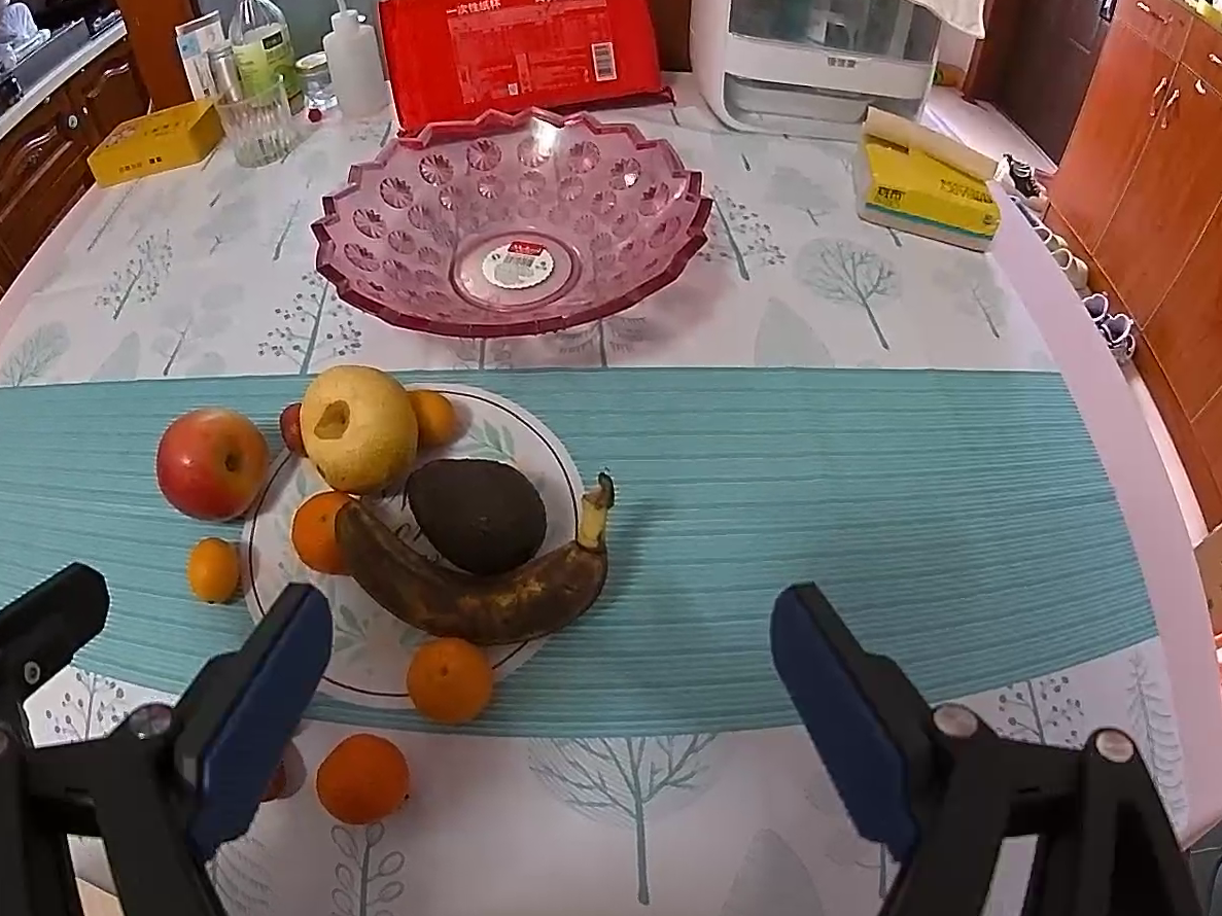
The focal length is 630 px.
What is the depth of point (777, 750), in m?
0.261
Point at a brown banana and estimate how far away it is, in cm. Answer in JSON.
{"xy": [551, 589], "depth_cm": 27.9}
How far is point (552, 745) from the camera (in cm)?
27.1
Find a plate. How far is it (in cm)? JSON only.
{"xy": [374, 649], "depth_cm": 30.2}
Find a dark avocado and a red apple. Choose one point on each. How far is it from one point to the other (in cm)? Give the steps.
Dark avocado: at (483, 515), depth ≈ 29.7 cm
Red apple: at (214, 454), depth ≈ 31.6 cm
Offset in the image plane ≈ 15.8 cm
Depth offset = 31.6 - 29.7 = 1.9 cm
Total distance = sqrt(offset in the image plane^2 + depth offset^2) = sqrt(15.8^2 + 1.9^2) = 15.9 cm
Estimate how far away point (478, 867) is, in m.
0.235
